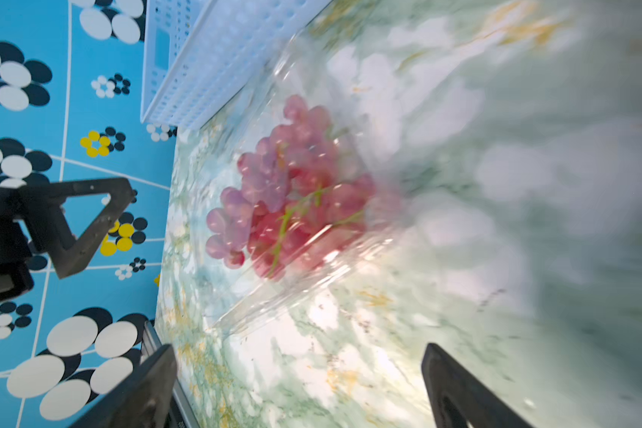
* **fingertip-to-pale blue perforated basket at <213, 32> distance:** 0.26 m
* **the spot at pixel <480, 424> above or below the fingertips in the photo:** below
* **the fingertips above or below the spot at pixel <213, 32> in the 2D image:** below
